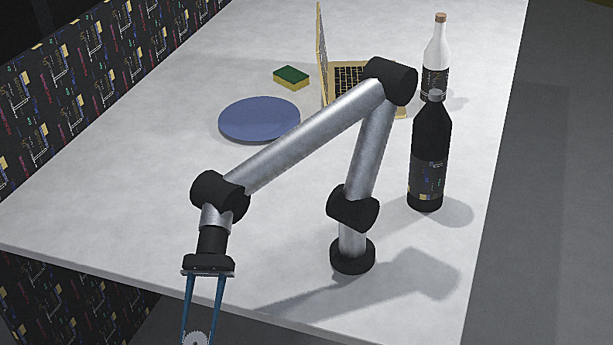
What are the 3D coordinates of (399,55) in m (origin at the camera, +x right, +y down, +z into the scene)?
(0.327, -0.409, 2.116)

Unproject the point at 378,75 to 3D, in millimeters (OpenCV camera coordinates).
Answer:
(138, -184, 1150)

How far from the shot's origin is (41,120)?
64.95 inches

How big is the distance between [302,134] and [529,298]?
1.622 m

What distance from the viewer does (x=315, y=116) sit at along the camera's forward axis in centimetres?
114.3

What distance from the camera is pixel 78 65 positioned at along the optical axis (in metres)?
1.748

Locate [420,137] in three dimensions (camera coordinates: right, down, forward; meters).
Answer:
(0.255, -0.078, 1.346)

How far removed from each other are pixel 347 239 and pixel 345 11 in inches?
55.07

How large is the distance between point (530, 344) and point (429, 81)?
43.34 inches

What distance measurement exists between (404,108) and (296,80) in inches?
14.30

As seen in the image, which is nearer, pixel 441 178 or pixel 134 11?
pixel 441 178

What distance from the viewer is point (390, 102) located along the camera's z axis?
1.164 meters

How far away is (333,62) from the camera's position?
2.069 metres

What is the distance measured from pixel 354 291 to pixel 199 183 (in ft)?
1.352

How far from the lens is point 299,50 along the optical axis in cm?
217.9

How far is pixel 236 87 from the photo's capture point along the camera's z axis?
78.21 inches

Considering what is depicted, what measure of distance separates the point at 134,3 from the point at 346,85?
72.5 cm

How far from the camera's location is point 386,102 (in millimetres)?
1162

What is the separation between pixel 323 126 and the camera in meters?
1.132
